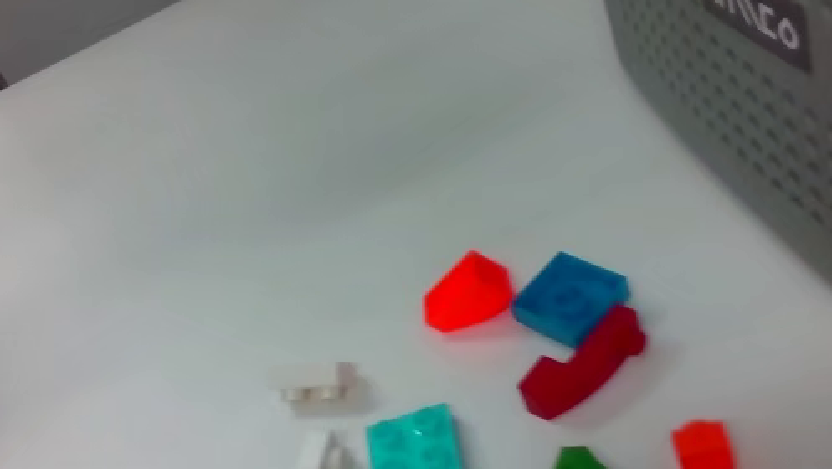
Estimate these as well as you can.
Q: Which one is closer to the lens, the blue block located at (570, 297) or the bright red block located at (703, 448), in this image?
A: the bright red block
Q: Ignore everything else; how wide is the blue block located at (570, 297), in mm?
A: 34 mm
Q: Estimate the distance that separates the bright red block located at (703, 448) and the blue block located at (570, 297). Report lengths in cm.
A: 8.5 cm
